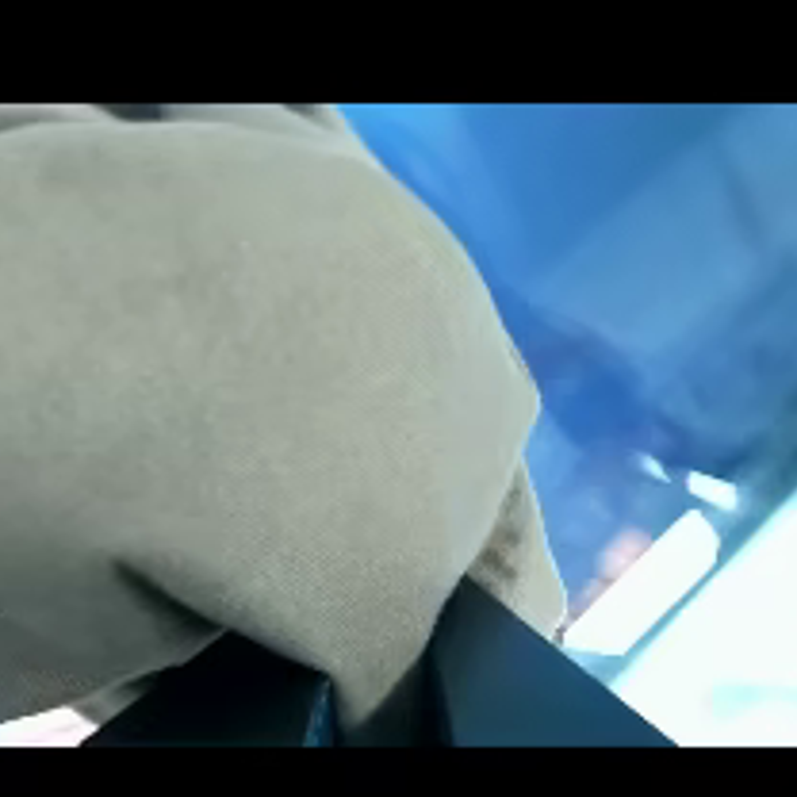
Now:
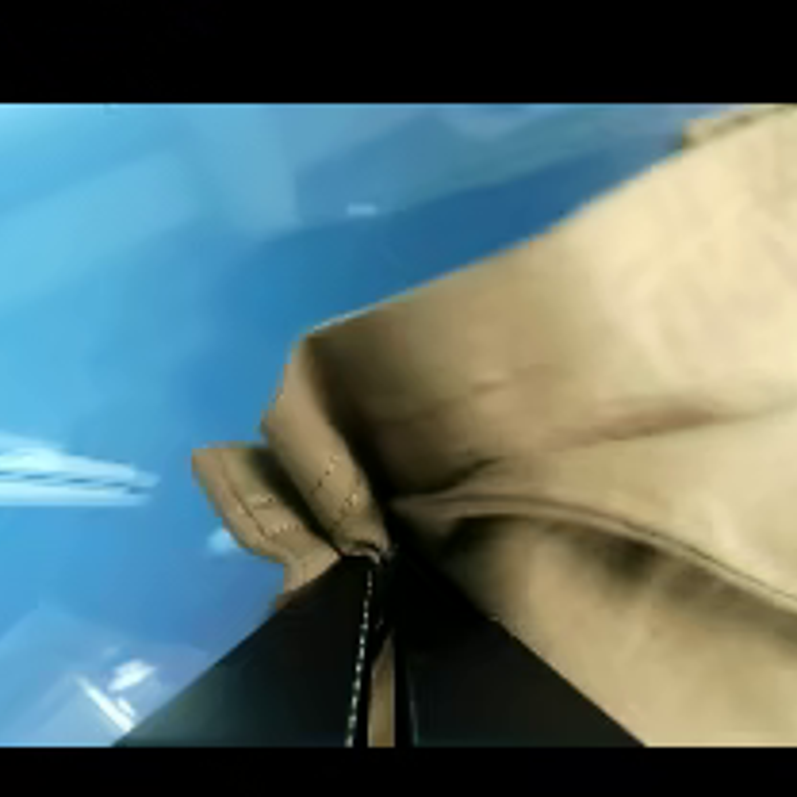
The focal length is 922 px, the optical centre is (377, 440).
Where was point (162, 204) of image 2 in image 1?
out of view
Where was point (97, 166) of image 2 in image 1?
out of view
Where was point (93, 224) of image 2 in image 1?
out of view
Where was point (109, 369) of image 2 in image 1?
out of view
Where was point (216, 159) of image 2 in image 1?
out of view
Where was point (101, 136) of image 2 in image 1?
out of view
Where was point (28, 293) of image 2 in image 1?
out of view
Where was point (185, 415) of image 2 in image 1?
out of view
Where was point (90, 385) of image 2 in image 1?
out of view
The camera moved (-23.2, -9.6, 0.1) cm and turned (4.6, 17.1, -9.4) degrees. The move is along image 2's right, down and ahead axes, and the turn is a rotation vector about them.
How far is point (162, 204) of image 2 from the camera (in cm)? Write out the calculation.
Same point in image 1: out of view, so can't triangulate
Estimated depth ≈ 14.9 cm
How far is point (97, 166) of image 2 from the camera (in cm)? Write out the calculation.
Same point in image 1: out of view, so can't triangulate
Estimated depth ≈ 14.2 cm
